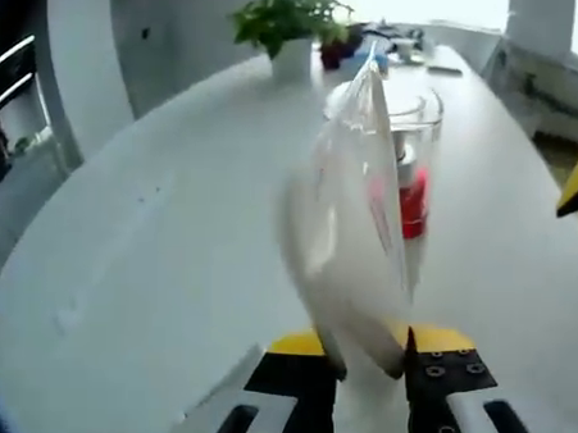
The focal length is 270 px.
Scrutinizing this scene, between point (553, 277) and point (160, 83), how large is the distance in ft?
10.492

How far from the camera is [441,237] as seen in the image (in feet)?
0.753

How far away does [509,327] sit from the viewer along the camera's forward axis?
146 millimetres

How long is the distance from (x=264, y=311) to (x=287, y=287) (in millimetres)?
30

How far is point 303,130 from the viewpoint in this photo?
0.459 meters

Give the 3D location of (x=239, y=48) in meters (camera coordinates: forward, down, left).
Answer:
(2.066, -1.460, 0.536)

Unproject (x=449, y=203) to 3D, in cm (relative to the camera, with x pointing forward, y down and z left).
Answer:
(26.0, -1.5, -17.4)

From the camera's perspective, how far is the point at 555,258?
16.8 centimetres

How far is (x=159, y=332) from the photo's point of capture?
0.221 m

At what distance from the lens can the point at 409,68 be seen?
2.398 ft

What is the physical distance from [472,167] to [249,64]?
3.911 ft

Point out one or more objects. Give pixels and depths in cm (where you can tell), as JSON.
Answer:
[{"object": "tall white tube", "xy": [340, 242]}, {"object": "potted plant", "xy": [289, 18], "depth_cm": 62.6}, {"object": "white bottle", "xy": [414, 197]}, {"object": "round white table", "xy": [154, 255], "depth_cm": 29.9}]

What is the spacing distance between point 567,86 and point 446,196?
7.010 ft

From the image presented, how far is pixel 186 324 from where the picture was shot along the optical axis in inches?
8.76

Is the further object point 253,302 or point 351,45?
point 351,45

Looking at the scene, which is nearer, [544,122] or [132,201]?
[132,201]

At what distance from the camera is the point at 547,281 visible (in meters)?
0.156

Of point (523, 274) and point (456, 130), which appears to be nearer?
point (523, 274)
